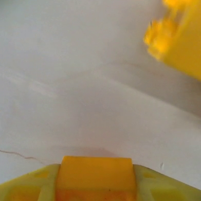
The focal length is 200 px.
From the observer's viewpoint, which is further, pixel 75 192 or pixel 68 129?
pixel 68 129

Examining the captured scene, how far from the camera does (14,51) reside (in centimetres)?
9.6

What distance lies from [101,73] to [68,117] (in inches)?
1.18

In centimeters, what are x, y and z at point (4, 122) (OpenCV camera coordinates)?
(-5.4, 1.2, 11.1)

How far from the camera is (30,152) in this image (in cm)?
11.7

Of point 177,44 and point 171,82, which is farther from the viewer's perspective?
point 171,82

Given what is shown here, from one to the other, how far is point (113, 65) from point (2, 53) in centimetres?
5.5

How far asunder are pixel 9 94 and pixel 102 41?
2.20 inches

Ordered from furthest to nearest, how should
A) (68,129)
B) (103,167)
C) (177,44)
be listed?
(68,129) > (103,167) > (177,44)

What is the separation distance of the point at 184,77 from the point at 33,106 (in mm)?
77

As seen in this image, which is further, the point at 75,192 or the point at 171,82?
the point at 171,82

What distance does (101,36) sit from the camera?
0.301 ft

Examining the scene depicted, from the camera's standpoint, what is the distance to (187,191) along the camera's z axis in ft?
0.22

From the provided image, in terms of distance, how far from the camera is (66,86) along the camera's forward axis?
10.1 centimetres

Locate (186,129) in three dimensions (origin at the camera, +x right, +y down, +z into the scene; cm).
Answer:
(4.5, 1.5, 10.6)

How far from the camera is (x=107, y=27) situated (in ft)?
0.30

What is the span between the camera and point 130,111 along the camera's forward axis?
104 millimetres

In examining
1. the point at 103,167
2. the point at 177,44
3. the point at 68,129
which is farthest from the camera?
the point at 68,129

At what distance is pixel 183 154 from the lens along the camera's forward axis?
11.1cm

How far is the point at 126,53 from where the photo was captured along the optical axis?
94 millimetres

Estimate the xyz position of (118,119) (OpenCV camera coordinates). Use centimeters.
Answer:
(0.9, 1.0, 10.6)
